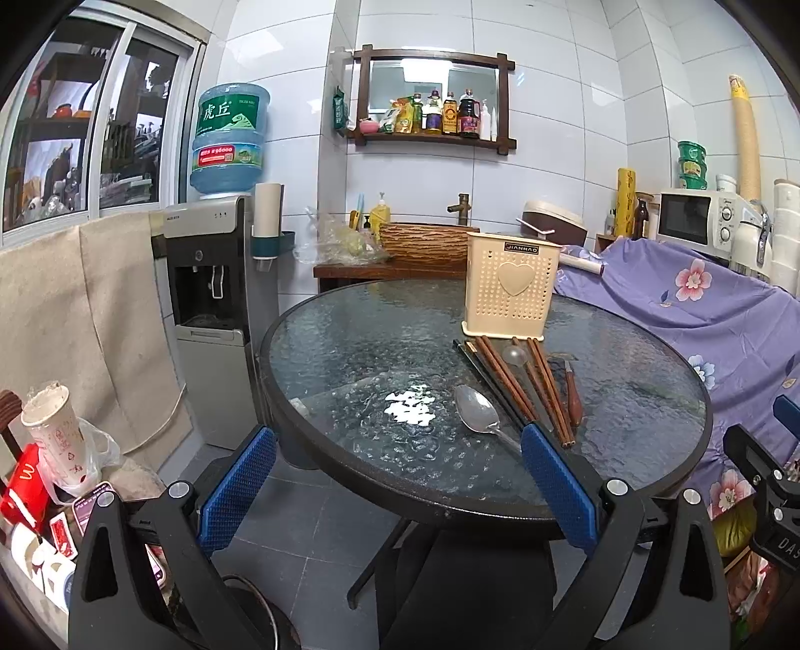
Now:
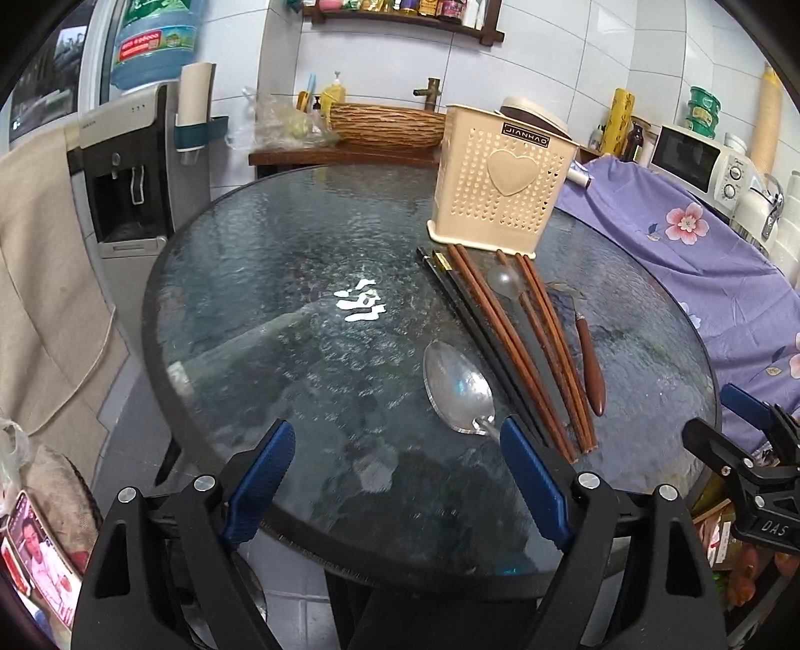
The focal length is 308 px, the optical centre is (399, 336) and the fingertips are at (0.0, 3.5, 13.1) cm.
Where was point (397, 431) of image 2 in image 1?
[437, 449]
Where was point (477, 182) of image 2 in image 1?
[492, 289]
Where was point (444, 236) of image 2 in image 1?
[473, 331]
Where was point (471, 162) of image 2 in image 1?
[486, 275]
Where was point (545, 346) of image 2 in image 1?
[540, 392]
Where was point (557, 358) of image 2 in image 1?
[548, 398]
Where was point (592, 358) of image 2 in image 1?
[574, 395]
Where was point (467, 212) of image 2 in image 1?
[488, 312]
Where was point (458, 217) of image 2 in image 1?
[482, 316]
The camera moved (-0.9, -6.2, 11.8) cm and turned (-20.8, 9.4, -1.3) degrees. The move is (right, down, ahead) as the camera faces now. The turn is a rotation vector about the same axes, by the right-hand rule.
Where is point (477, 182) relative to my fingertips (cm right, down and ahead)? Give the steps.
Match in image 1: (492, 289)
Lens distortion: too large to triangulate
Estimated depth ≈ 28.1 cm
Right of the camera ≈ 8.0 cm
Down from the camera ≈ -15.9 cm
Offset = (right, down, depth) - fingertips = (8.0, -15.9, 28.1) - (0.0, 3.5, 13.1) = (8.0, -19.4, 15.0) cm
Would the fingertips close on that exact spot? no
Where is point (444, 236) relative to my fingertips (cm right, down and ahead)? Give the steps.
Match in image 1: (473, 331)
Lens distortion: too large to triangulate
Estimated depth ≈ 33.1 cm
Right of the camera ≈ 5.0 cm
Down from the camera ≈ -11.3 cm
Offset = (right, down, depth) - fingertips = (5.0, -11.3, 33.1) - (0.0, 3.5, 13.1) = (5.0, -14.8, 20.0) cm
Would the fingertips close on that exact spot? no
